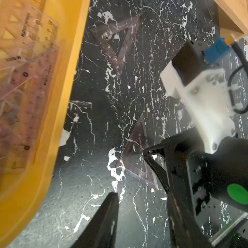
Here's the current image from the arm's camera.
Input: Sideways adjustment for the tray located at x=66, y=86 in centimeters?
Output: Left by 5.9 cm
Input: In the hand cam, gripper up or down to aim squarely at the tray located at x=66, y=86?
Output: Up
Input: Please estimate how far the tray located at x=66, y=86 lies ahead of the gripper tips along its pointing axis. Give it in centimeters.
Output: 4.4 cm
